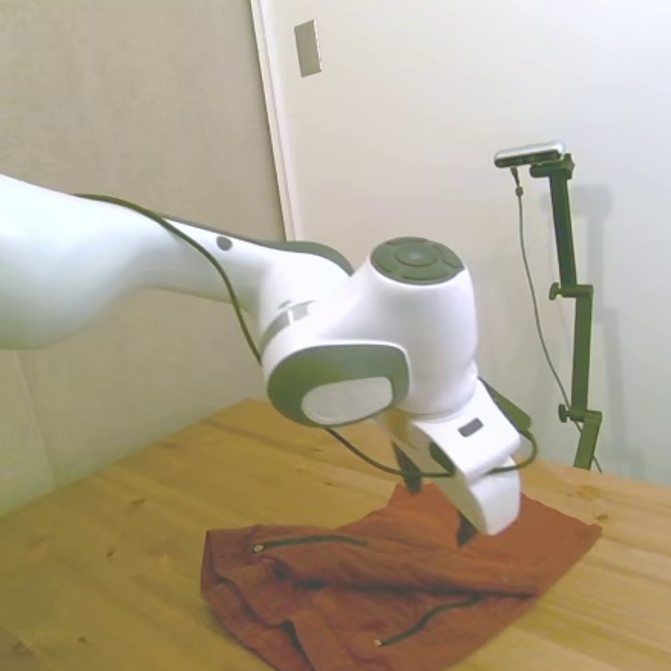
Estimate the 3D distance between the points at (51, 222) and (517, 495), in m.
0.418
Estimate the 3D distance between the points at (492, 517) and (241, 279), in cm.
29.6
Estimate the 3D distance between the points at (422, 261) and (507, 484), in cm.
20.9
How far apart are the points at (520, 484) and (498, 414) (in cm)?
6.4
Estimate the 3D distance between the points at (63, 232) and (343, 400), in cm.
22.3
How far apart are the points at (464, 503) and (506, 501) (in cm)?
4.4
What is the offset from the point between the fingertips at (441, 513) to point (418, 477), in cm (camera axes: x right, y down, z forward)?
-2.4, -3.8, 1.2
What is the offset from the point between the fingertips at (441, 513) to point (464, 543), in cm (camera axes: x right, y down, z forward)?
1.6, 1.7, -4.4
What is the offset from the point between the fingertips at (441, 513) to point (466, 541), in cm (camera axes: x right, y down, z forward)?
1.8, 1.5, -4.5
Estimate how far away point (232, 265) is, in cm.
51.0
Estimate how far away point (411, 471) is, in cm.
67.1
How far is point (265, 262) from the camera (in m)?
0.524
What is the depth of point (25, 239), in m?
0.352
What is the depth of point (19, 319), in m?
0.361
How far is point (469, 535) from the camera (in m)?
0.621
